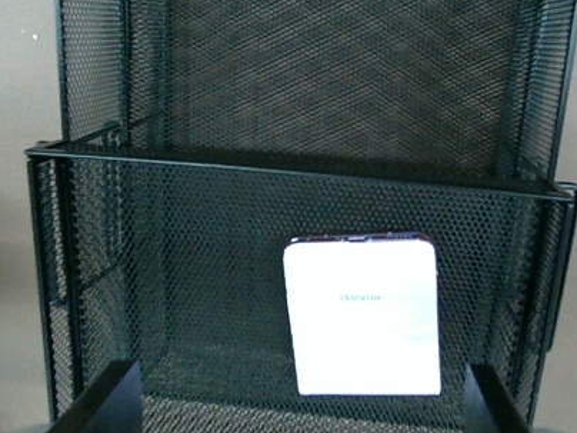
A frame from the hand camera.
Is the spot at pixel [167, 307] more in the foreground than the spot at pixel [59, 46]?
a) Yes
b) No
b)
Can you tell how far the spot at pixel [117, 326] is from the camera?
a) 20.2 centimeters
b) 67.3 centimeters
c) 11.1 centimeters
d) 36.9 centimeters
d)
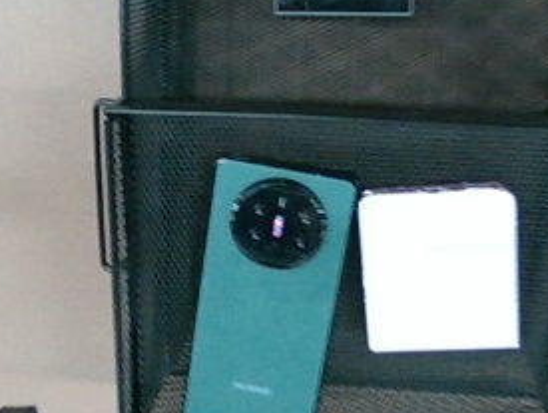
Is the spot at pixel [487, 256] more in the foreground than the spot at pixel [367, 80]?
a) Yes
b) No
a)
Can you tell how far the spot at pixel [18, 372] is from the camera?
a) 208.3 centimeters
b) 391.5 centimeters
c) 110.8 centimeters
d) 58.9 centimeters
d)
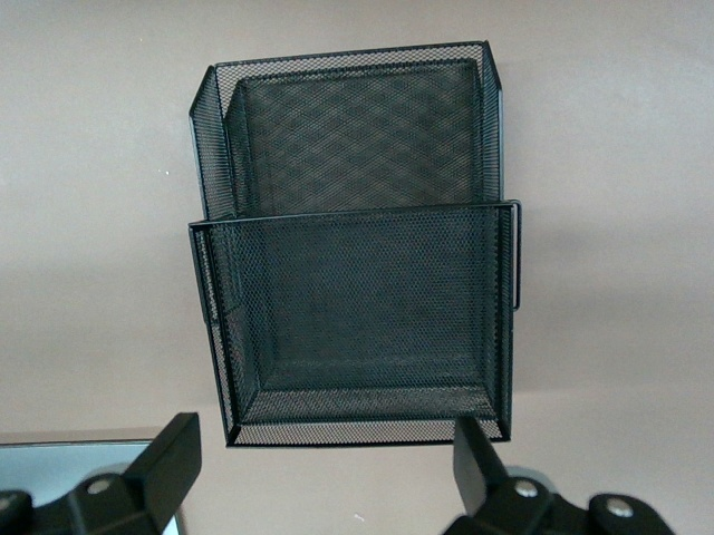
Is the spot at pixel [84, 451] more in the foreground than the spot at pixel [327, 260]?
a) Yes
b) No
b)
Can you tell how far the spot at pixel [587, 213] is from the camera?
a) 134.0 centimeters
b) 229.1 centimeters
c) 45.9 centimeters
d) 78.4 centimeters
c)
